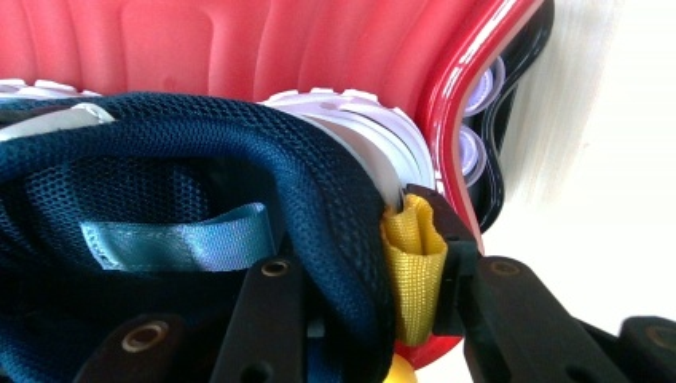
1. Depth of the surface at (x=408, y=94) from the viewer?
around 5.9 inches
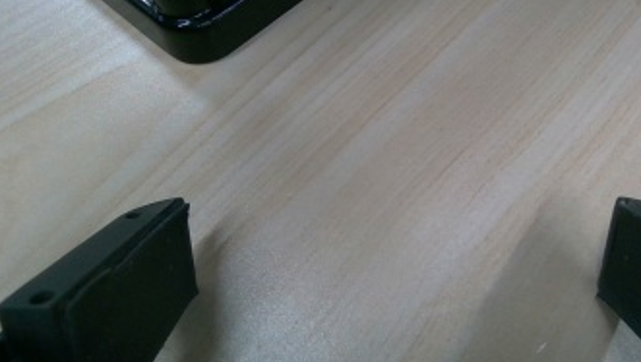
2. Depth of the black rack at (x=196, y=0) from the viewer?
around 4.7 inches
